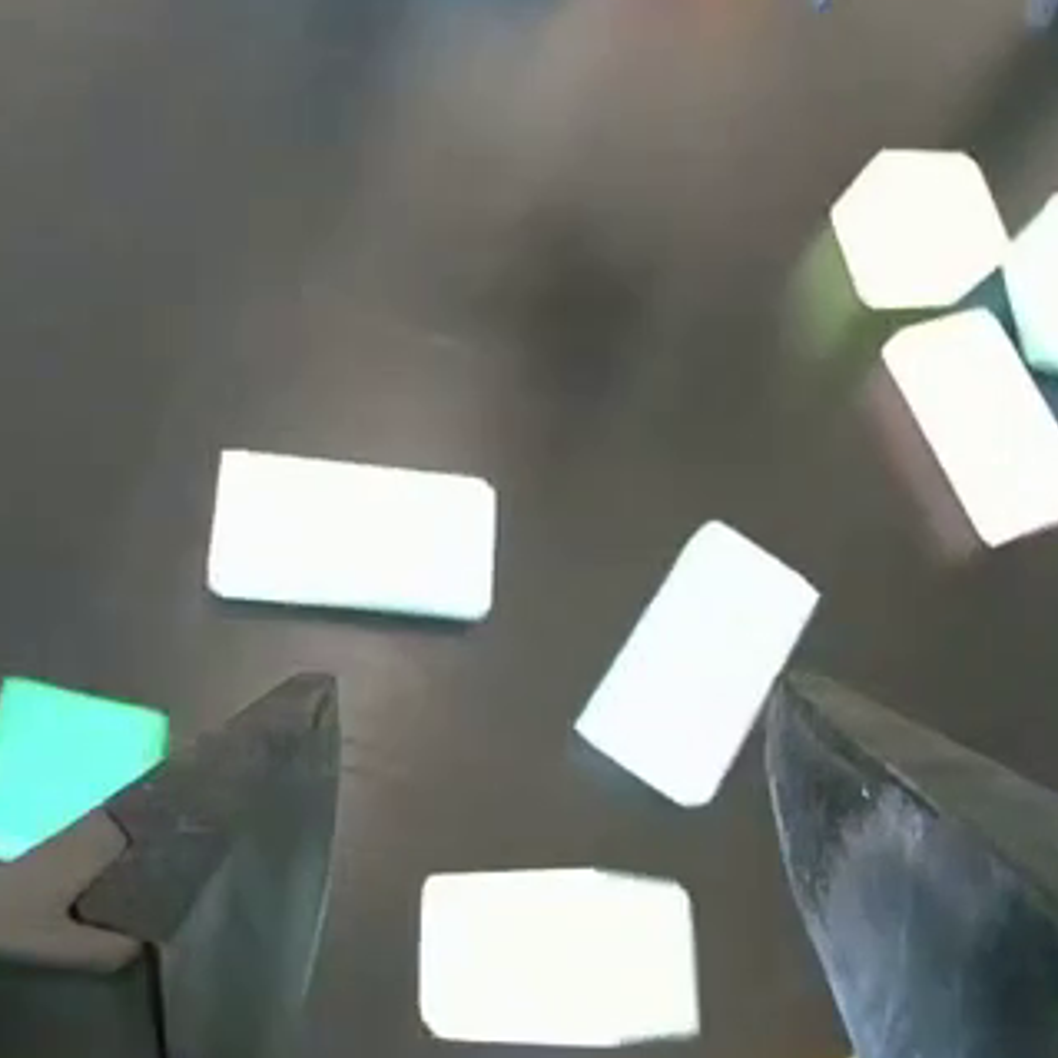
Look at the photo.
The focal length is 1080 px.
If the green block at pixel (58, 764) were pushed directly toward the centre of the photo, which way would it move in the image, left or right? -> right
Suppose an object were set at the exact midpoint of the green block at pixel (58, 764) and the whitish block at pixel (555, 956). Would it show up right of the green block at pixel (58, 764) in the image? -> yes
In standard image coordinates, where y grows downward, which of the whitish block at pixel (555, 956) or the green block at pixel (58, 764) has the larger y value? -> the whitish block
